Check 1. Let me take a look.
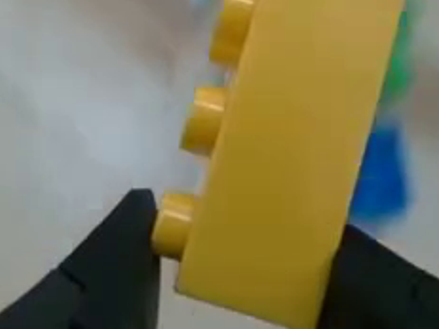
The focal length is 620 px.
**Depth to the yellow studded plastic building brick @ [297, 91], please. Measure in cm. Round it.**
9

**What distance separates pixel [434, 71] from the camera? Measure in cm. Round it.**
26

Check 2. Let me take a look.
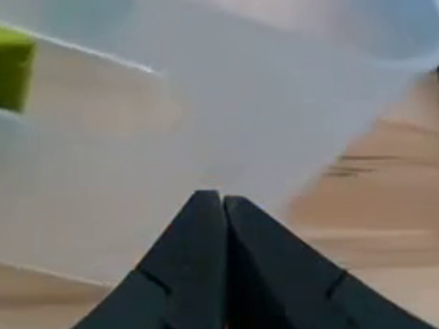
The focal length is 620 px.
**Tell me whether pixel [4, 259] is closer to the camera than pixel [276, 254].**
no

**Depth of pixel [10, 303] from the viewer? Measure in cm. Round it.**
13

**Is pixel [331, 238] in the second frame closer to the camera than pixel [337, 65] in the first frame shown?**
no

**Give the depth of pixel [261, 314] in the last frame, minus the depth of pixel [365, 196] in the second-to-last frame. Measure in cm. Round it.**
-14

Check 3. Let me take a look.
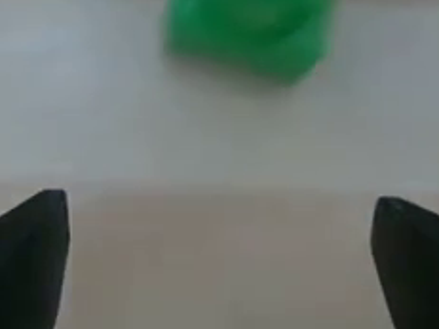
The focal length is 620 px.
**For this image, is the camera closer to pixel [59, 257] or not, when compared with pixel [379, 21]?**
yes

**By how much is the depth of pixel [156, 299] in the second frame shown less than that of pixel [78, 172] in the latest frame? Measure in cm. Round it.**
6

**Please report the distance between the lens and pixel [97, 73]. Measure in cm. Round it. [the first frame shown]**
22

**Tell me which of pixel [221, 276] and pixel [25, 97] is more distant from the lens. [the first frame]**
pixel [25, 97]

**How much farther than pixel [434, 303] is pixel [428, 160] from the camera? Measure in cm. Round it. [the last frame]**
5

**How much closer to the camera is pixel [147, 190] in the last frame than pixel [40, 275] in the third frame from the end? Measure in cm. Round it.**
6

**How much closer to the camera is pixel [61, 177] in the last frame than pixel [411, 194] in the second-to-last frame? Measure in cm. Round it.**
8

